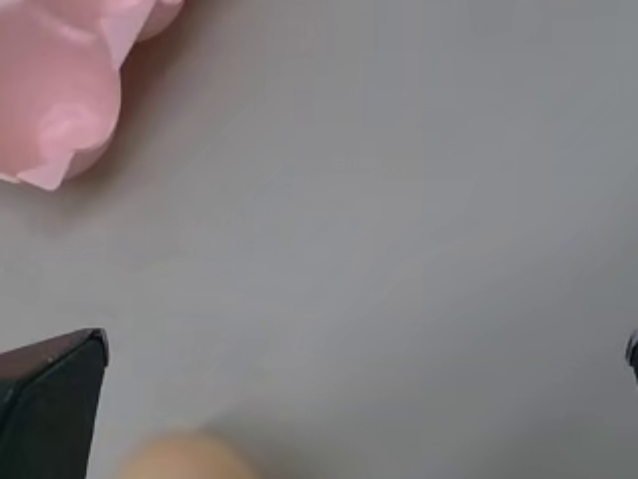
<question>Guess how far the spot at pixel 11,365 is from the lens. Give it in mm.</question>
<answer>82 millimeters</answer>
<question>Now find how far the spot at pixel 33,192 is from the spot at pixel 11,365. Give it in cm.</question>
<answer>15.0 centimeters</answer>
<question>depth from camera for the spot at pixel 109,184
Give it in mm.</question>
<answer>219 millimeters</answer>
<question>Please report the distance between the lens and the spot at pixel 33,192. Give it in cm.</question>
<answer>22.1 centimeters</answer>
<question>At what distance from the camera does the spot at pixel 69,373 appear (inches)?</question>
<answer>3.4 inches</answer>
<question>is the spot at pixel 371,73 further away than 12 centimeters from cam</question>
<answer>Yes</answer>
